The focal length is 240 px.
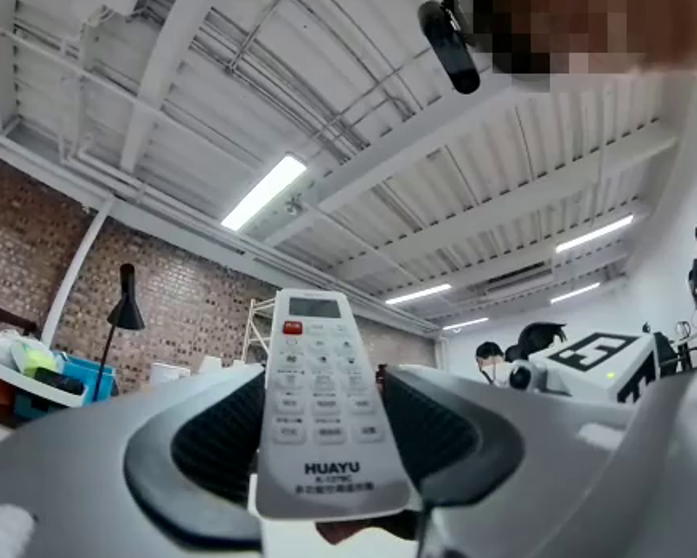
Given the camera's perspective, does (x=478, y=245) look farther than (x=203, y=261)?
Yes

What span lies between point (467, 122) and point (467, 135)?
500mm

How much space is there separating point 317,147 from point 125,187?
7.025 feet

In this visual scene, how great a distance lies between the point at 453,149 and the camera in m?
2.13

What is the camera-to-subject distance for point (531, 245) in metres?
3.72

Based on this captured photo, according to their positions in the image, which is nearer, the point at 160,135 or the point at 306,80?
the point at 306,80

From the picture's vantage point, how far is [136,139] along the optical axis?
1474 mm

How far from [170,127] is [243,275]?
7.071 feet

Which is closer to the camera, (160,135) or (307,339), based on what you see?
(307,339)

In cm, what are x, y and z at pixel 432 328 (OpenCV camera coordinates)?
(222.7, 132.9, 637.1)

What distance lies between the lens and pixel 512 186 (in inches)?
101.69

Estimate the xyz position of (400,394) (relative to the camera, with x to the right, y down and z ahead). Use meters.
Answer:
(0.021, 0.045, 0.092)

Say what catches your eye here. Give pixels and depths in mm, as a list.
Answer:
- remote (315, 398): 89 mm

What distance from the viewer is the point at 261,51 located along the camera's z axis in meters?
1.25

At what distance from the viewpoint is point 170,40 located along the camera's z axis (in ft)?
2.79

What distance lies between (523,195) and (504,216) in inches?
13.58

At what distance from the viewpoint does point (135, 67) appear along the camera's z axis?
3.493 ft

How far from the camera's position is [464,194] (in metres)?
2.73
